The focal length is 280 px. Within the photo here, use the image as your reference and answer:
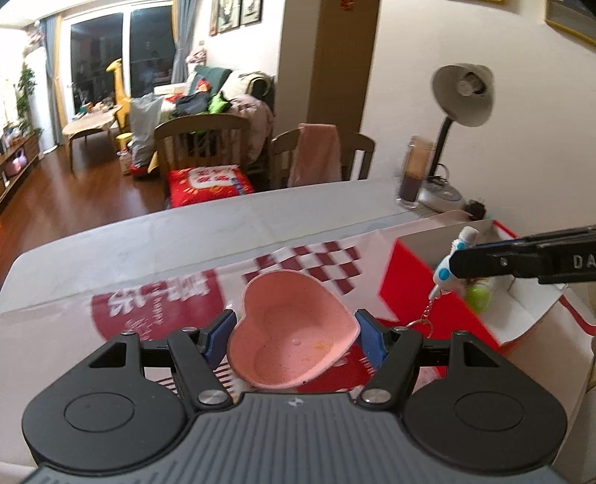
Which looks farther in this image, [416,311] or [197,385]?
[416,311]

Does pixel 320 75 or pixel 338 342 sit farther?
pixel 320 75

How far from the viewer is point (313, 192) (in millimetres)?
663

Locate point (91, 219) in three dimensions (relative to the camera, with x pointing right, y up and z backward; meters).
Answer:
(-1.539, 0.216, -1.699)

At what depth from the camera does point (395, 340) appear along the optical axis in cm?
10.2

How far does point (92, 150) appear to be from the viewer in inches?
109.19

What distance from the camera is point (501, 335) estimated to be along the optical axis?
34.7 cm

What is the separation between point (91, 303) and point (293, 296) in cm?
37.3

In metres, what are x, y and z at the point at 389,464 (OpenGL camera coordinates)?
(0.018, -0.040, -0.038)

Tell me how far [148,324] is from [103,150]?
3506 mm

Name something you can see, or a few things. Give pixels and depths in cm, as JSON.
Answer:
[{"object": "desk lamp", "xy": [464, 97], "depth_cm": 44.1}, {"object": "red-and-white table mat", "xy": [157, 302], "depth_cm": 37.1}, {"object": "open red box", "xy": [421, 276], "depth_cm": 32.5}, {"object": "pink heart-shaped bowl", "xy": [294, 335], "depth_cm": 14.4}, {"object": "keychain", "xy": [443, 274], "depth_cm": 17.8}]

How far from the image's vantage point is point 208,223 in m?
0.530

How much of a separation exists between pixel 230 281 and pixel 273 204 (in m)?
0.243

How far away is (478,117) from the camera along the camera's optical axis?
1.420 ft

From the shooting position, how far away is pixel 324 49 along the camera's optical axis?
1.772 m

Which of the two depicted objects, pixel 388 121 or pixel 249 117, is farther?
pixel 249 117

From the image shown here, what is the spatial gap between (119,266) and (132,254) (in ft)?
0.116

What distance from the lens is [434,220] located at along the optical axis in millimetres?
622
